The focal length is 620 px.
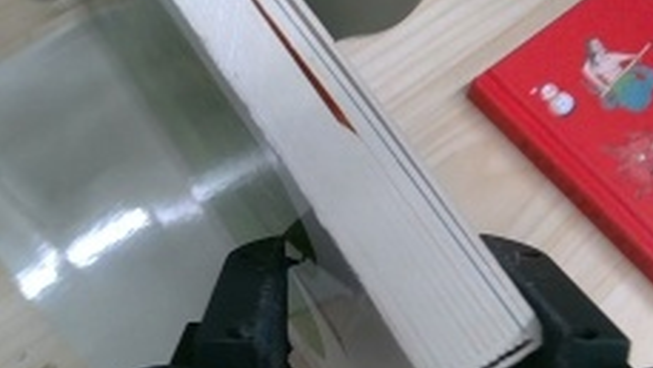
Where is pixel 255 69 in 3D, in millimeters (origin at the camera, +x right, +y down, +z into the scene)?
(-10, -16, 88)

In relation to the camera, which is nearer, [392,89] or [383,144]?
[383,144]

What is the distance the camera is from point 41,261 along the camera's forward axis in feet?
0.652

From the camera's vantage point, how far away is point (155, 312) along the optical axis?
195mm

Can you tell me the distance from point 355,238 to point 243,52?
0.032 metres

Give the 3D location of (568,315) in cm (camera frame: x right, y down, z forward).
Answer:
(3.0, 1.6, 7.5)

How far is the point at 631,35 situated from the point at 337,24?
0.589 feet

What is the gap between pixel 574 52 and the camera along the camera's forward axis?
0.241 meters

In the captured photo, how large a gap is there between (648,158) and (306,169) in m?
0.185

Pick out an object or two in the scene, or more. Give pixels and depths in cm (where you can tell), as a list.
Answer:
- book (352, 146): 8.4 cm
- clear divider (67, 172)

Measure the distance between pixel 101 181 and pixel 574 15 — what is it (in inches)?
7.47

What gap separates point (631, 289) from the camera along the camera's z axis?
21.4 centimetres

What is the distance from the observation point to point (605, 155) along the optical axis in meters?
0.223

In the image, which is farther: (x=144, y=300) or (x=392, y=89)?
(x=392, y=89)

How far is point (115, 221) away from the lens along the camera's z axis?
0.207 metres

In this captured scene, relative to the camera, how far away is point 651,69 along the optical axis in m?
0.241

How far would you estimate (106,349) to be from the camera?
18.8 cm

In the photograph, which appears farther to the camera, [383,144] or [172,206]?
[172,206]
